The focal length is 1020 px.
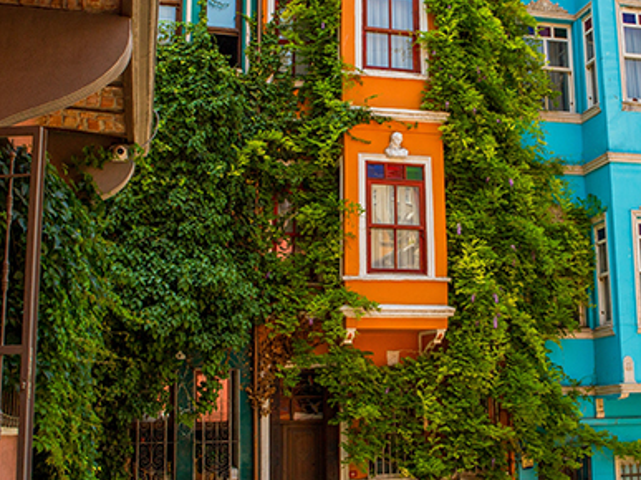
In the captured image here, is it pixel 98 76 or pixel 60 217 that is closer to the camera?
pixel 98 76

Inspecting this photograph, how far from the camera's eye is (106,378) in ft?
53.1

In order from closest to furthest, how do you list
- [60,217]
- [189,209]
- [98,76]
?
1. [98,76]
2. [60,217]
3. [189,209]

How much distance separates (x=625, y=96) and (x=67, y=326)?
14459 mm

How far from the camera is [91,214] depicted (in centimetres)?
946

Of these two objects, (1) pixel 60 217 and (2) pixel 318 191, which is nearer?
(1) pixel 60 217

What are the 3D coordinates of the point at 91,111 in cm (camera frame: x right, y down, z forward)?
(-192, -109, 887)

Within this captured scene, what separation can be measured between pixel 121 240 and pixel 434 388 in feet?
19.1

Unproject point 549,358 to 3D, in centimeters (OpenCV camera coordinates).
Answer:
(430, 224, 1886)

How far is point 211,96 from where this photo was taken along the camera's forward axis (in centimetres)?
1751

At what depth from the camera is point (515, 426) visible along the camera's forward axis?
59.4 feet

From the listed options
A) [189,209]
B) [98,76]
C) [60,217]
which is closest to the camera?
[98,76]

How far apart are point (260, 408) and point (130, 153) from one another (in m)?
9.04

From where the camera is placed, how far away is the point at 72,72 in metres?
6.59

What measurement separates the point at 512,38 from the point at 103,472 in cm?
1058

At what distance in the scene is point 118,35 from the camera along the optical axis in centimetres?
656

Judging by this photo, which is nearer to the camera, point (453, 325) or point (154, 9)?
point (154, 9)

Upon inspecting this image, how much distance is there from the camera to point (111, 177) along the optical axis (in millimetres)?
9889

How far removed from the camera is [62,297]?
309 inches

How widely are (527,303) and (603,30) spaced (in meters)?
5.73

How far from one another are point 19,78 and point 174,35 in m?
11.5

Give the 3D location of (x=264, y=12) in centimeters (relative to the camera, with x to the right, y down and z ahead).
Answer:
(-103, -422, 1889)

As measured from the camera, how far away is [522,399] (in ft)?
58.5
